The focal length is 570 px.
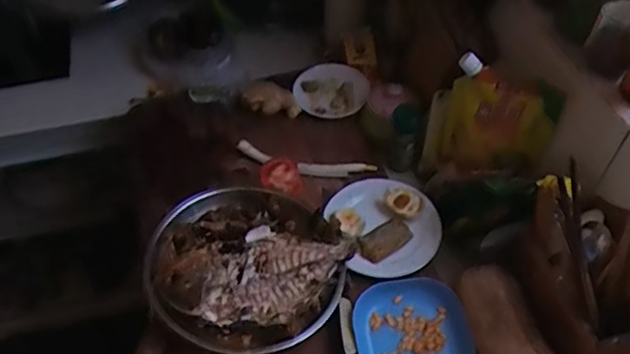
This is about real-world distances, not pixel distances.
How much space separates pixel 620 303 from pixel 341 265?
302 mm

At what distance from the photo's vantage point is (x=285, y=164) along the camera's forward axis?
2.560 ft

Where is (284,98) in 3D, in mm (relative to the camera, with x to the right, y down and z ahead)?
(-47, -121, 881)

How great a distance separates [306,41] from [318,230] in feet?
1.588

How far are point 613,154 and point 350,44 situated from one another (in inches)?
17.31

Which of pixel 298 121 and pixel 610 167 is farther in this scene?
pixel 298 121

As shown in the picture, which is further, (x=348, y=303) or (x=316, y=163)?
(x=316, y=163)

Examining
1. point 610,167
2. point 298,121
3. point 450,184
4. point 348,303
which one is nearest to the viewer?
point 610,167

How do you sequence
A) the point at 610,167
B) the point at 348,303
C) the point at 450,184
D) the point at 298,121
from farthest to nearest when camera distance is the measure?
1. the point at 298,121
2. the point at 450,184
3. the point at 348,303
4. the point at 610,167

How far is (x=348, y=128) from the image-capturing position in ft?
2.750

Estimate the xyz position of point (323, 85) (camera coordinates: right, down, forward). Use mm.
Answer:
(13, -144, 905)

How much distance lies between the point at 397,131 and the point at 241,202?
0.240 meters

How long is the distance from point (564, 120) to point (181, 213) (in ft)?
1.536

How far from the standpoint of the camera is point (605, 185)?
617mm

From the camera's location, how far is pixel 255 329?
2.091 feet

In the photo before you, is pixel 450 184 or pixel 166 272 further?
pixel 450 184

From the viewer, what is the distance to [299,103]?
0.875 meters

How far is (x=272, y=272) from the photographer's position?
0.685m

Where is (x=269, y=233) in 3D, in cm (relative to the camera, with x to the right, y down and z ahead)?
(-5.7, 7.1, 71.5)

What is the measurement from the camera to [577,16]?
617 mm

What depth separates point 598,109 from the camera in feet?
1.946

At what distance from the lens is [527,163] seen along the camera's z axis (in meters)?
0.716

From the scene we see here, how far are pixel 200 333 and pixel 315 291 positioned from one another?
13.7 cm
